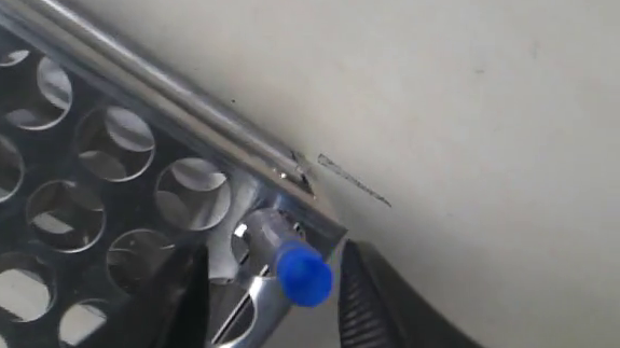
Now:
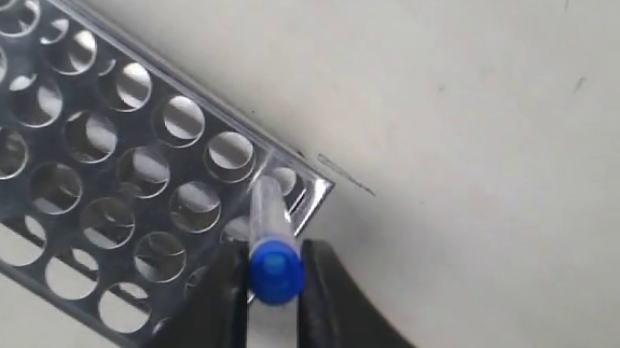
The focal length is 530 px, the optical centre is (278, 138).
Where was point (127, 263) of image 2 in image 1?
[51, 339]
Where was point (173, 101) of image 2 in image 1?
[111, 109]
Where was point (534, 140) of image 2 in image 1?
[594, 135]
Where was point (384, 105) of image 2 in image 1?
[404, 91]
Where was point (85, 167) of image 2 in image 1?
out of view
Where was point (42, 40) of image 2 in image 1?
out of view
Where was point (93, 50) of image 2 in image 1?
out of view
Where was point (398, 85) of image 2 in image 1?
[423, 65]
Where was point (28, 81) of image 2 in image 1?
out of view
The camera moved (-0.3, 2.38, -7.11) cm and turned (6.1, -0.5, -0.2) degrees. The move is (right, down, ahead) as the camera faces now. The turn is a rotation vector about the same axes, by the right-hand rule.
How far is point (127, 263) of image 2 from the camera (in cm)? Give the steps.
Same point in image 1: (51, 339)
Lens distortion: small
Without the rotation = (51, 339) rotated by (-6.1, 0.5, 0.2) degrees = (45, 405)
Parallax in y = 405 - 263 = 142 px
Pixels from centre = 405 - 138 = 267 px
Depth = (focal length × move down - pixels from centre × move ahead) / parallax = (530 × 2.38 - 267 × (-7.11)) / 142 = (1261.4 - (-1898.37)) / 142 = 3159.77 / 142 = 22.3 cm
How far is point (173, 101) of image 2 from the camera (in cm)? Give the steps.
Same point in image 1: (111, 109)
Lens distortion: small
Without the rotation = (111, 109) rotated by (-6.1, 0.5, 0.2) degrees = (116, 165)
Parallax in y = 165 - 101 = 64 px
Pixels from centre = 165 - 138 = 27 px
Depth = (focal length × move down - pixels from centre × move ahead) / parallax = (530 × 2.38 - 27 × (-7.11)) / 64 = (1261.4 - (-191.97)) / 64 = 1453.37 / 64 = 22.7 cm
